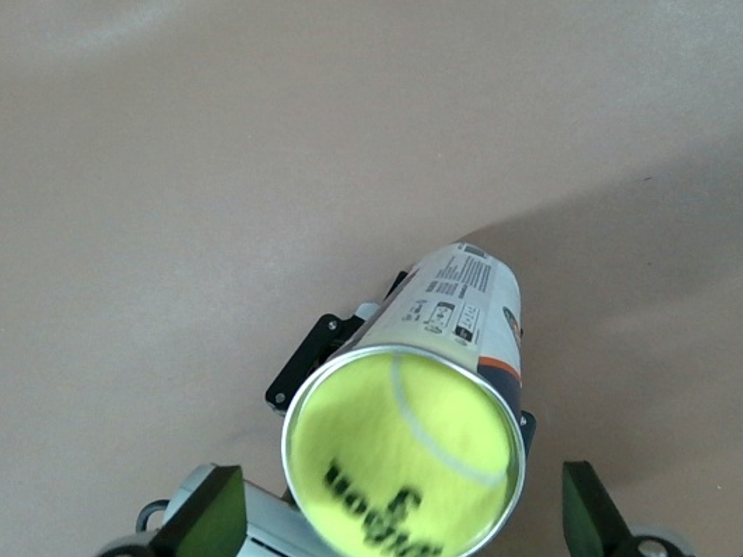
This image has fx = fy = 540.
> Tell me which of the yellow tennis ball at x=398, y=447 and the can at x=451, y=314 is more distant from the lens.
The can
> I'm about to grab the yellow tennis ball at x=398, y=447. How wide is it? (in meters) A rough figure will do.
0.06 m
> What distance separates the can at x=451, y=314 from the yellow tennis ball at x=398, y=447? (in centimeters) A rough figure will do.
5 cm
